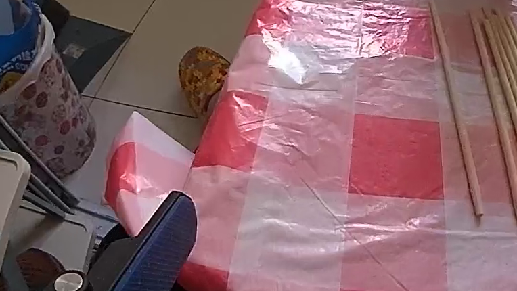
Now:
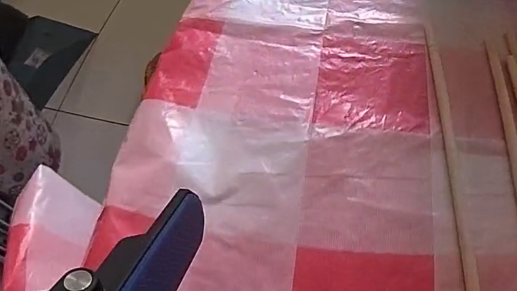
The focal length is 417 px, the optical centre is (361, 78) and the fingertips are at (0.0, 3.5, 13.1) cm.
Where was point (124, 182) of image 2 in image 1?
[240, 78]
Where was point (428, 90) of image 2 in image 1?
[432, 36]
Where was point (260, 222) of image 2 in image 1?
[331, 99]
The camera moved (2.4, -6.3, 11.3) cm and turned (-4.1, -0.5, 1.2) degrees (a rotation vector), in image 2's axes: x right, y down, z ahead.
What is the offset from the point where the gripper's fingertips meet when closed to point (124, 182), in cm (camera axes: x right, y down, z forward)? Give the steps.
In image 1: (240, 78)
Lens distortion: too large to triangulate
Estimated depth ~ 15.9 cm
Right of the camera ~ -10.5 cm
Down from the camera ~ 4.6 cm
From the fingertips = (right, down, depth) - fingertips = (-10.5, 4.6, 15.9) - (0.0, 3.5, 13.1) = (-10.5, 1.1, 2.8) cm
Between the fingers? no
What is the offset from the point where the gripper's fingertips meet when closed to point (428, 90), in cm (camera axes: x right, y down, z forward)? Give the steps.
In image 1: (432, 36)
Lens distortion: small
With the camera's turn undone = (432, 36) rotated by (4.1, 0.5, -1.2) degrees = (435, 4)
Disparity in y = 4 - 90 = -86 px
Pixels from centre = 4 - 78 = -74 px
Depth = (focal length * move down - pixels from centre * move ahead) / disparity = (417 * (-6.3) - (-74) * 11.3) / (-86) = (-2627.1 - (-836.2)) / (-86) = -1790.9 / (-86) = 20.8 cm
Right of the camera = (x - centre x) * depth / focal length = (428 - 361) * 20.8 / 417 = 3.3 cm
Down from the camera = (y - centre y) * depth / focal length = (90 - 78) * 20.8 / 417 = 0.6 cm
From the fingertips = (right, down, depth) - fingertips = (3.3, 0.6, 20.8) - (0.0, 3.5, 13.1) = (3.3, -2.9, 7.7) cm
Between the fingers? no
